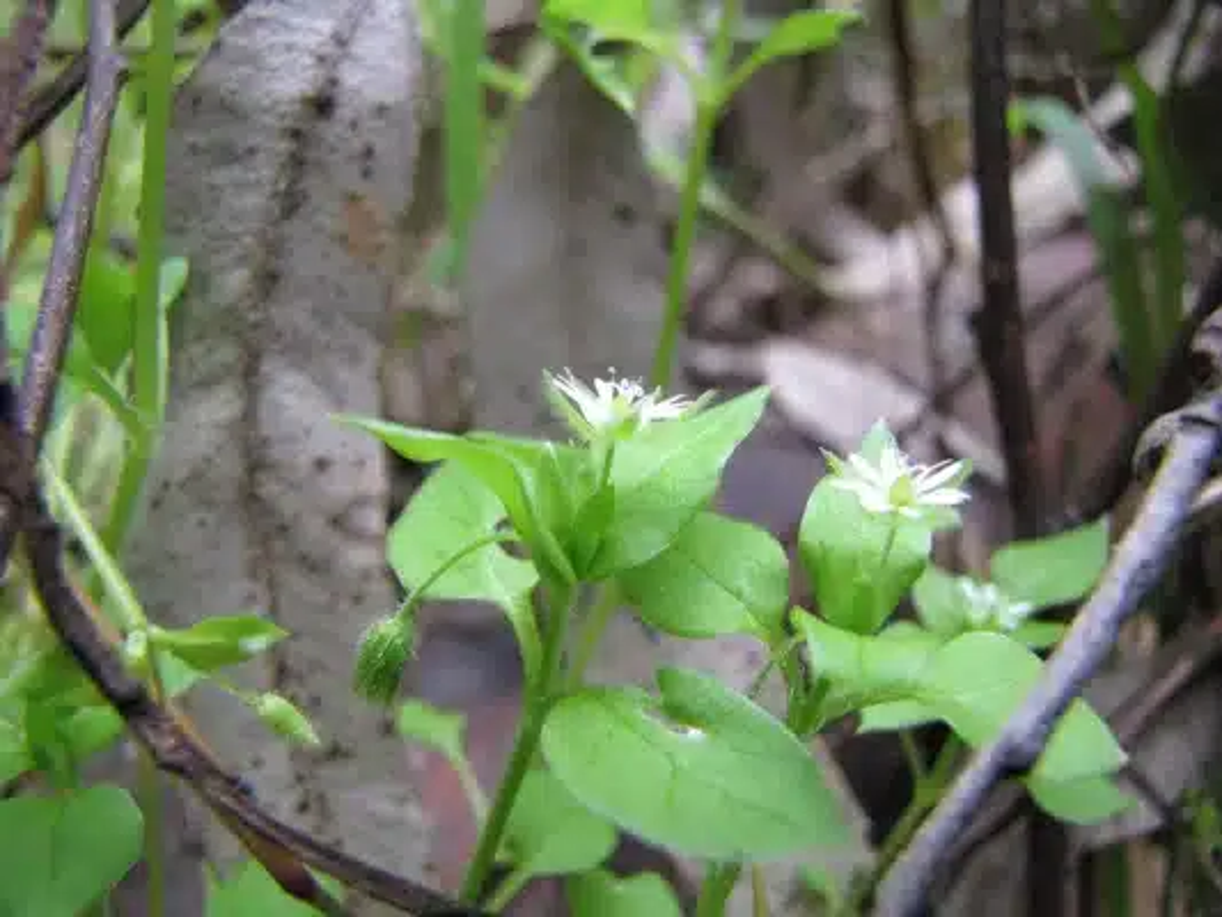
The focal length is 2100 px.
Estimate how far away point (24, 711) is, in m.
0.147
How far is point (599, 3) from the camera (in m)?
0.171
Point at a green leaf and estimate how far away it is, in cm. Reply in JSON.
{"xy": [693, 769], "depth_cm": 12.6}
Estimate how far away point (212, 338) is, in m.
0.181
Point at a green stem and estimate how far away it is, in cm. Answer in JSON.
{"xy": [521, 743], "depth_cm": 13.8}
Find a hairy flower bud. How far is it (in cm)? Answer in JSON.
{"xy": [384, 659], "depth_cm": 13.8}
